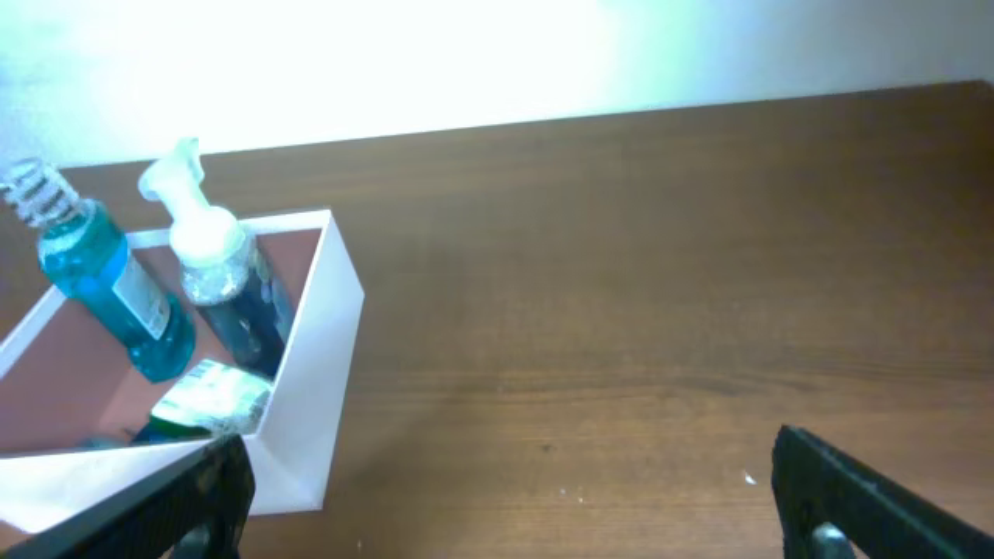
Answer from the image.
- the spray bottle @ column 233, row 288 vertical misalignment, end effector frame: down 7.0 cm
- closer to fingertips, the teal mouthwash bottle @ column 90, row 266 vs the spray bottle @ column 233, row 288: spray bottle
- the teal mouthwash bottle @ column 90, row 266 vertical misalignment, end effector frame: down 5.6 cm
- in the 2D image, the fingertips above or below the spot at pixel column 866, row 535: above
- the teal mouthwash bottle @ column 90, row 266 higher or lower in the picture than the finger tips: higher
